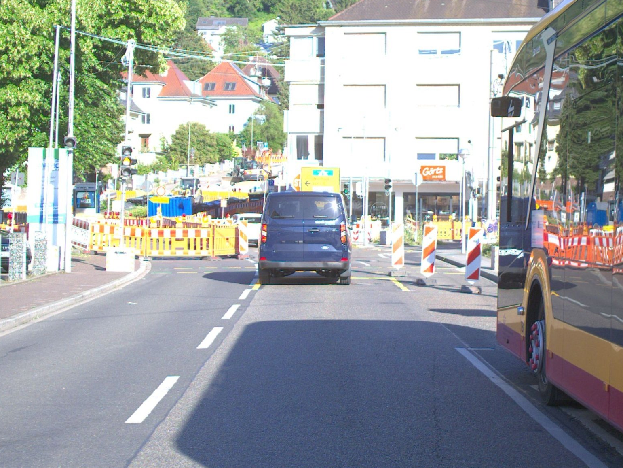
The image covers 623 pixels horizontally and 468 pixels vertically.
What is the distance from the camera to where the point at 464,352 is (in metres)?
15.5

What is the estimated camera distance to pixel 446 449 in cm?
894

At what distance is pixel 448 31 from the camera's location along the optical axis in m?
78.4

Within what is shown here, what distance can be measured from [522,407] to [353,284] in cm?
1795

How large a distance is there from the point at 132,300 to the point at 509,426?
15.0m

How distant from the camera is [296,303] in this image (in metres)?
23.3

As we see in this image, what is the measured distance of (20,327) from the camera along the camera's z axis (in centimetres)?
1920

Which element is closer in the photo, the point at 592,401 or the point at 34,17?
the point at 592,401

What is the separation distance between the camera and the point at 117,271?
33.8m

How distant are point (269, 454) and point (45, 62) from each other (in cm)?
3653

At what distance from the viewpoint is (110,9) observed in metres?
45.0

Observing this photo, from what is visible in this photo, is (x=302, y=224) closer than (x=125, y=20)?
Yes

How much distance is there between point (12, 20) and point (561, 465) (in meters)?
37.0

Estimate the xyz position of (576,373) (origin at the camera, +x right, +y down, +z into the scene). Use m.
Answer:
(1.86, 0.97, 9.75)

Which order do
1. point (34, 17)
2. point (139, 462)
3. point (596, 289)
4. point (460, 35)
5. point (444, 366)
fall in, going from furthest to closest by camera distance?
1. point (460, 35)
2. point (34, 17)
3. point (444, 366)
4. point (596, 289)
5. point (139, 462)

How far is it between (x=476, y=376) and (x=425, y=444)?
13.6 ft

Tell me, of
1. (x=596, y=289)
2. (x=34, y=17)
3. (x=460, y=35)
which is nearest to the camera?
(x=596, y=289)

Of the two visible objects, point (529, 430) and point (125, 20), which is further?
point (125, 20)

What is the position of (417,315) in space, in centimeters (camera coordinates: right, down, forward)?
(158, 121, 2069)

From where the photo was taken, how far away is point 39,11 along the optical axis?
1686 inches

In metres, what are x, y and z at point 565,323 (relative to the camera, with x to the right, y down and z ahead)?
(1.90, 0.66, 10.36)

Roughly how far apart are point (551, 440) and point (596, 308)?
1.02 metres

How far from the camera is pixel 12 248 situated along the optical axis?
103ft
